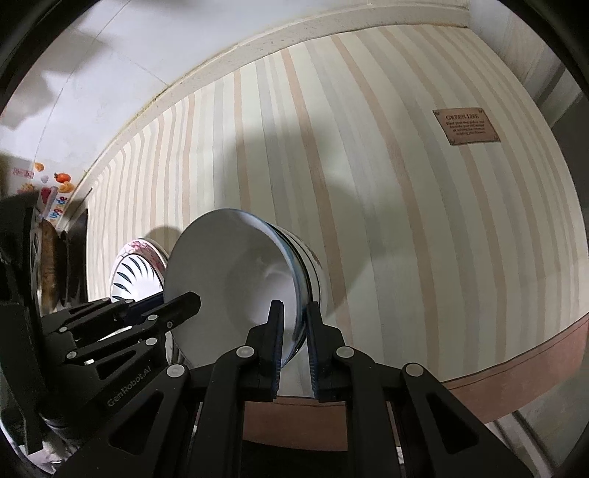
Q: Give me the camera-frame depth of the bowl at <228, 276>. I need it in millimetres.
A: 177 millimetres
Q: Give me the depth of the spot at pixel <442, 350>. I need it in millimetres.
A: 173 millimetres
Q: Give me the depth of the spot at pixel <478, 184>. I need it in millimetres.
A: 169 millimetres
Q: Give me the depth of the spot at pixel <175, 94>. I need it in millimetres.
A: 304 millimetres
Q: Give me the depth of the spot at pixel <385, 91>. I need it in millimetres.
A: 207 millimetres
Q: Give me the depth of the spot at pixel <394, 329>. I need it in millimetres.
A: 193 millimetres
